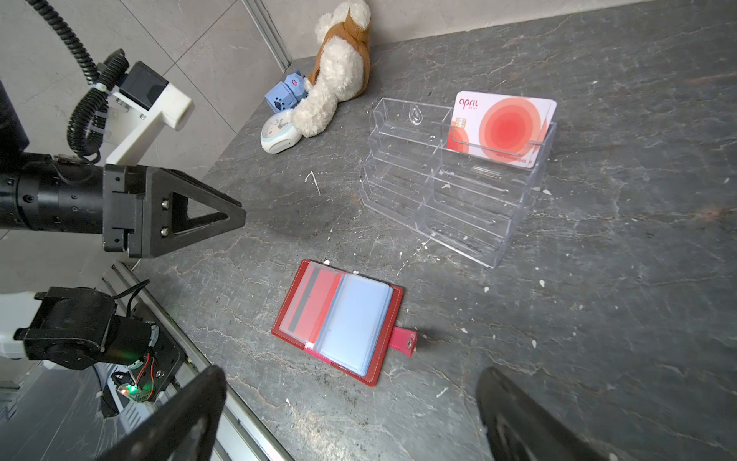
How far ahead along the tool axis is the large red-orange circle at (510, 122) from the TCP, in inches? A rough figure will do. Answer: About 8 inches.
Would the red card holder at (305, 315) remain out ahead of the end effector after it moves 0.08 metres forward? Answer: Yes.
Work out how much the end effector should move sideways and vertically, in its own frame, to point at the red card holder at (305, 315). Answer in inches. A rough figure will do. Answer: 2 inches to the left, then 6 inches down.
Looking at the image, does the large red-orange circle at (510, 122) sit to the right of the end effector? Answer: Yes.
